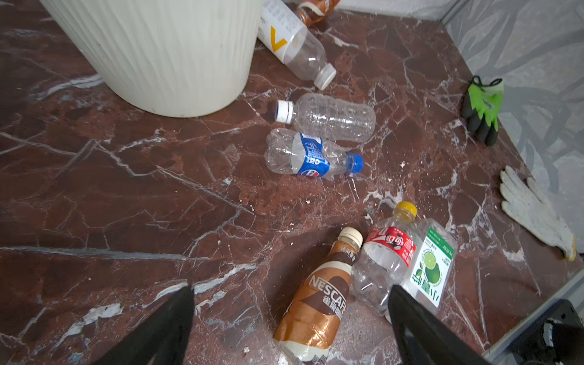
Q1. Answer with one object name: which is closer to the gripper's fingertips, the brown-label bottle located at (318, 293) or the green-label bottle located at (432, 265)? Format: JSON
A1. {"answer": "brown-label bottle"}

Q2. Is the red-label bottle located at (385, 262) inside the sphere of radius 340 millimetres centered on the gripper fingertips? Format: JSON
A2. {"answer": true}

